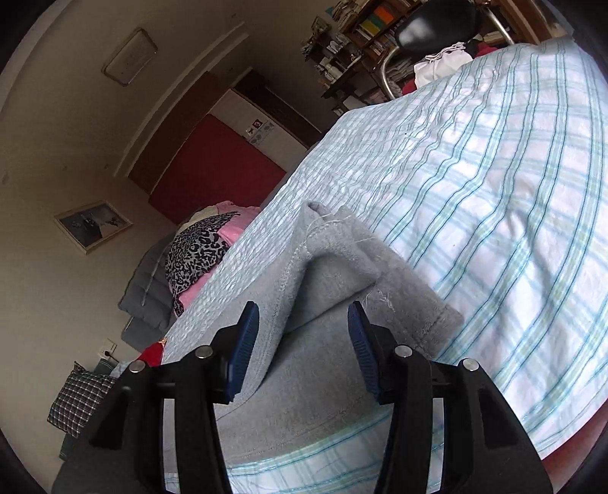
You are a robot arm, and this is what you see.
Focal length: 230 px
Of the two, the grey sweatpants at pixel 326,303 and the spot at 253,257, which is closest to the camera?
the grey sweatpants at pixel 326,303
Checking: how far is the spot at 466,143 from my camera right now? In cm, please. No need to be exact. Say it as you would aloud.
sixteen centimetres
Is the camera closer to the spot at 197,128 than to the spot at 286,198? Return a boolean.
false
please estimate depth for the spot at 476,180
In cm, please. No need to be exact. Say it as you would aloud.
fourteen centimetres
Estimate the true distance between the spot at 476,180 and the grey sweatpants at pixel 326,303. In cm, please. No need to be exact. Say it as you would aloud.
sixteen centimetres
